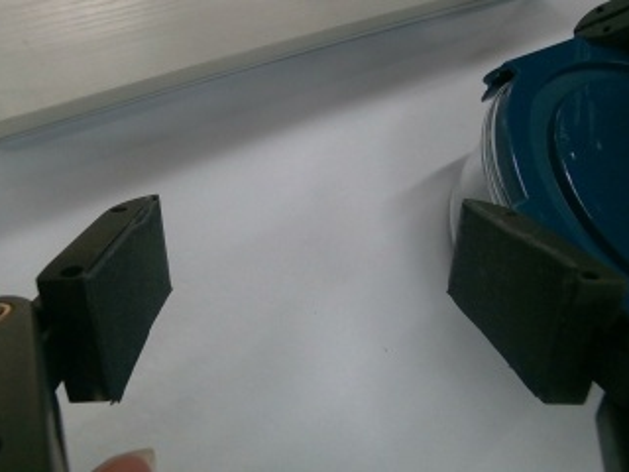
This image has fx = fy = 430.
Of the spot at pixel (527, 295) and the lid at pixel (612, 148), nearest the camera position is the spot at pixel (527, 295).
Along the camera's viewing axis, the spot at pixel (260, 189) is 19.7 cm out.
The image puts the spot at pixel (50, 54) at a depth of 18.3 cm.
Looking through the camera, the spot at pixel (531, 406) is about 18.6 cm away.
